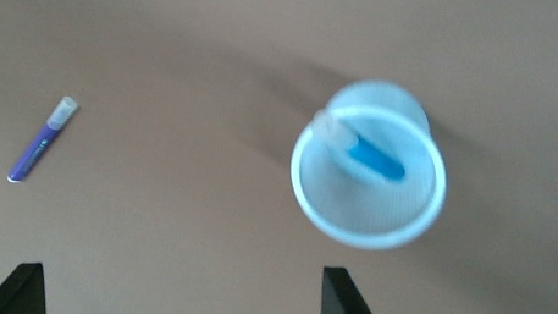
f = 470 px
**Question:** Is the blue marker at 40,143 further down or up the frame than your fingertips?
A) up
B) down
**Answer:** A

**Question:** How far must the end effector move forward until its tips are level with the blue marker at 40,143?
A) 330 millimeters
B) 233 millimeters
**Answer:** A

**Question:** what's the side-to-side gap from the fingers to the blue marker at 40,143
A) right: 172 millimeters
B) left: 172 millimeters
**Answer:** B

